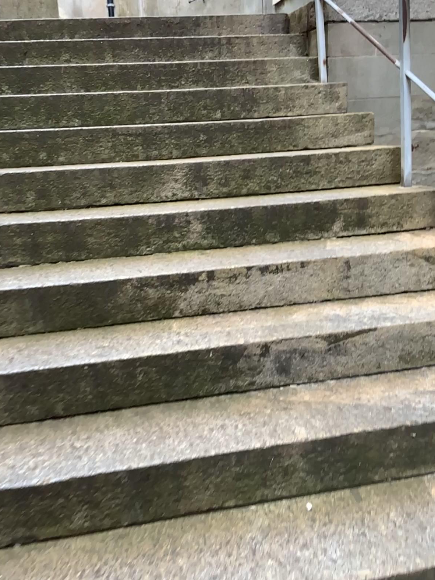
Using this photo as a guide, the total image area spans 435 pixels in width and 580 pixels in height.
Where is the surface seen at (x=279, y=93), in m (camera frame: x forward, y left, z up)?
(3.33, -0.35, 1.10)

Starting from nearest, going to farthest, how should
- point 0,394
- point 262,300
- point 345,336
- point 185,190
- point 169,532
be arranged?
1. point 169,532
2. point 0,394
3. point 345,336
4. point 262,300
5. point 185,190

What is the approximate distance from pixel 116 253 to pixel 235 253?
456mm

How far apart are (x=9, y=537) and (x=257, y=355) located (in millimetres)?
844

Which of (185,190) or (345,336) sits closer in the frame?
(345,336)

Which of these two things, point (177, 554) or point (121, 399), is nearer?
point (177, 554)

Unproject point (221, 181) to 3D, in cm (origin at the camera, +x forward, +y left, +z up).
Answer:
(265, -2, 48)

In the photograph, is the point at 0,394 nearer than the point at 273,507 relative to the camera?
No

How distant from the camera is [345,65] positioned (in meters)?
3.57

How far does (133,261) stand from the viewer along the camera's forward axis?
214cm

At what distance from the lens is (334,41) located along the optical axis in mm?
3555

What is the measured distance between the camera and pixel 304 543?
141 centimetres

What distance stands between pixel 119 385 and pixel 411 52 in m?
3.06

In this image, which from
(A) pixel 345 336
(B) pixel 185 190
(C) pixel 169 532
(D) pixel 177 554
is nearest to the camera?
(D) pixel 177 554

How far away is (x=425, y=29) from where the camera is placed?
3684mm

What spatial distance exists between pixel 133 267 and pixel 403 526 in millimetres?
1177

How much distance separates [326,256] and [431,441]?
2.48ft

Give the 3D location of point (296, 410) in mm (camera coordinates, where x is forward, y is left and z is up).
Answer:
(1710, -226, -349)

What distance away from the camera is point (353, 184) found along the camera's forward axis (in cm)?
283

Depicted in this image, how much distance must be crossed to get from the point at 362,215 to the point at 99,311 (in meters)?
1.19

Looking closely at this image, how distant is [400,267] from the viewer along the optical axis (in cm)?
220

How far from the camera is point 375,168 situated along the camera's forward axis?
284 centimetres

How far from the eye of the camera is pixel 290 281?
2.12 m
